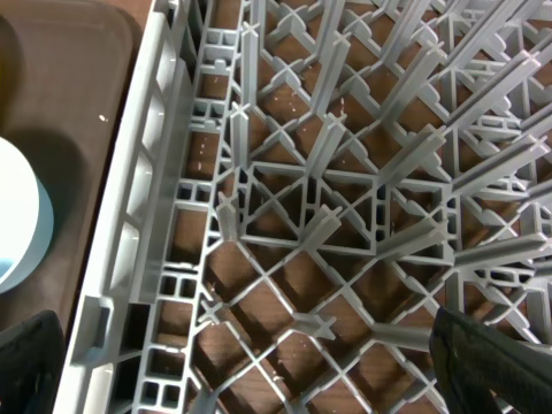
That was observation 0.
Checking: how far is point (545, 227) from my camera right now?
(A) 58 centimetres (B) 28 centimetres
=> B
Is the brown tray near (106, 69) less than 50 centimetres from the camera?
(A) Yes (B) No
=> A
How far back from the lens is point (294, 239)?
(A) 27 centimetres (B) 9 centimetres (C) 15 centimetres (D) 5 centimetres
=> A
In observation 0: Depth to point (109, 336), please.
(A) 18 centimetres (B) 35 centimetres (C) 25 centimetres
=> A
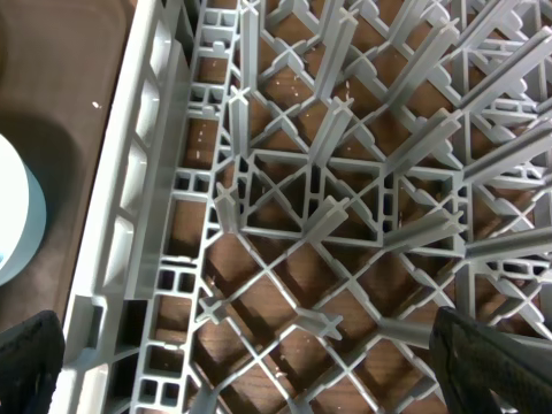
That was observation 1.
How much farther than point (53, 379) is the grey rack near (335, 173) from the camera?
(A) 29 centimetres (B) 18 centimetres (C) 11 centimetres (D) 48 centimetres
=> B
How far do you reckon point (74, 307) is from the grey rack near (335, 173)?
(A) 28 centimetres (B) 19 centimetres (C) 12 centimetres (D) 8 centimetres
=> B
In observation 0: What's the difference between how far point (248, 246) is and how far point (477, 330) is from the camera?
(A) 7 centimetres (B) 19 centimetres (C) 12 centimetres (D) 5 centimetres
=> B
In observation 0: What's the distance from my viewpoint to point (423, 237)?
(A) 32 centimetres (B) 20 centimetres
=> B
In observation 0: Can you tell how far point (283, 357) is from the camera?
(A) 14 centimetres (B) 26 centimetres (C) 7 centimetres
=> B
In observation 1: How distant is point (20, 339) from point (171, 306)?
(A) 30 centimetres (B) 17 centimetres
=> B
